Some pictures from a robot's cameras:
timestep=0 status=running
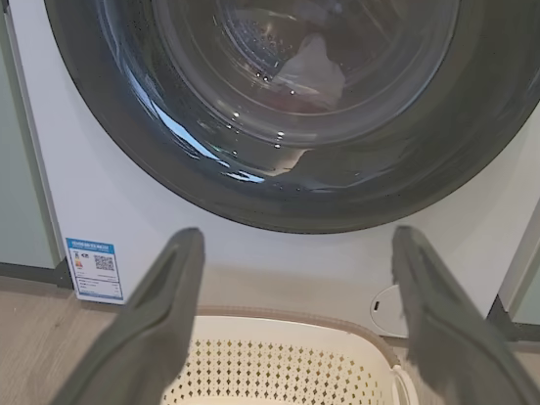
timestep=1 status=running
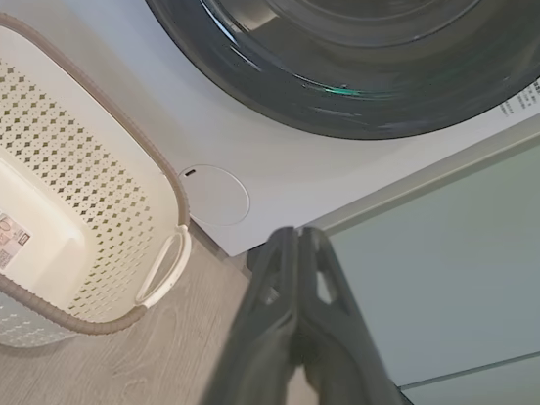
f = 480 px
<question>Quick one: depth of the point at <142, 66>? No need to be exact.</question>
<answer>Roughly 59 centimetres from the viewpoint.</answer>
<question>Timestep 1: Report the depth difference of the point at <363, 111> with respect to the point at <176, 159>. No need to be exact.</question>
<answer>Something like -16 centimetres.</answer>
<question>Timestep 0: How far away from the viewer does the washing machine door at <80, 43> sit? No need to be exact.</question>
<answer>Maybe 48 centimetres.</answer>
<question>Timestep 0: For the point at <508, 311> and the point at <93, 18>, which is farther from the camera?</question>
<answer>The point at <508, 311>.</answer>
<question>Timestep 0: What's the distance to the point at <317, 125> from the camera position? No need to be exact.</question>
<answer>Somewhere near 53 centimetres.</answer>
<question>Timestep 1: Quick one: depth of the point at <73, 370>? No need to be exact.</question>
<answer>It's about 54 centimetres away.</answer>
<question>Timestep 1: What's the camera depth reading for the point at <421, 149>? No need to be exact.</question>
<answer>57 centimetres, roughly.</answer>
